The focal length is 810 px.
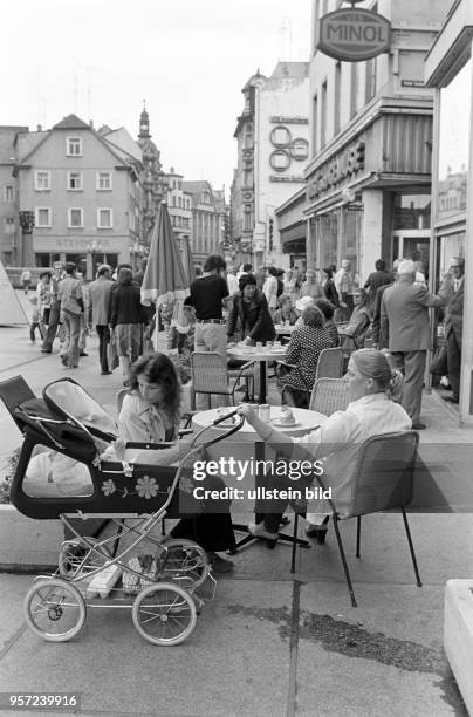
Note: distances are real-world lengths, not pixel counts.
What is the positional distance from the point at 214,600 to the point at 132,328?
790 centimetres

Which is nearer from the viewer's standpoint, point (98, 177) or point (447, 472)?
point (447, 472)

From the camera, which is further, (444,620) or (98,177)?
(98,177)

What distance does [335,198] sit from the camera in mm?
21594

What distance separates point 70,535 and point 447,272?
6.70 m

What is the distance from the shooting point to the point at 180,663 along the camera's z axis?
357 cm

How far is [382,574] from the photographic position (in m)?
4.53

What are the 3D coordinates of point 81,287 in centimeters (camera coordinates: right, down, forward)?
(-272, -124, 1420)

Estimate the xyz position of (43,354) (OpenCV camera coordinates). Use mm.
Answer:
(-3866, -82, 16266)

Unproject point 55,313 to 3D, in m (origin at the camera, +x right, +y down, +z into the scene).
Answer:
(-3.45, -0.86, 15.44)

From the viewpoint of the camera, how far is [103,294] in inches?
503

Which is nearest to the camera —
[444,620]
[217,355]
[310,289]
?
[444,620]

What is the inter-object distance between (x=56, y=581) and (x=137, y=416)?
98 centimetres

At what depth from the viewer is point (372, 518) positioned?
17.8 ft

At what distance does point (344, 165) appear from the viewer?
790 inches

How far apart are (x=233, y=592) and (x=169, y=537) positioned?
0.46 meters

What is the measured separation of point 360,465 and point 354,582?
773 millimetres

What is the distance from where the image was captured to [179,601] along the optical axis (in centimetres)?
380

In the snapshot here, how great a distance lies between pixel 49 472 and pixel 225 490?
904 mm

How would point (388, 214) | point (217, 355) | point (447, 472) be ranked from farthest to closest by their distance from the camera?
point (388, 214) → point (217, 355) → point (447, 472)

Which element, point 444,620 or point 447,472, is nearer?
point 444,620

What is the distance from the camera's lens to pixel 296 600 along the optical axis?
421 centimetres

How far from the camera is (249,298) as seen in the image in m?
10.4
